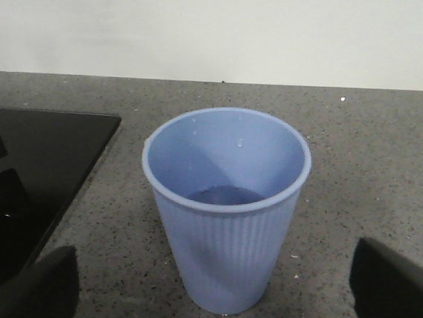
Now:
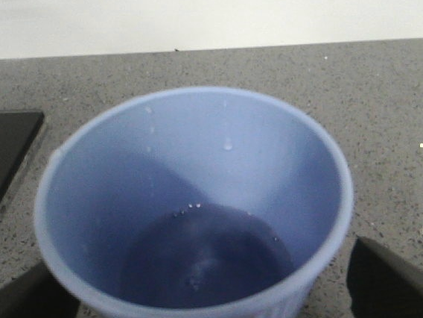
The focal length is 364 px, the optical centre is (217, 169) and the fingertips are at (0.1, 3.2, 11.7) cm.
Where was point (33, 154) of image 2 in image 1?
[112, 146]
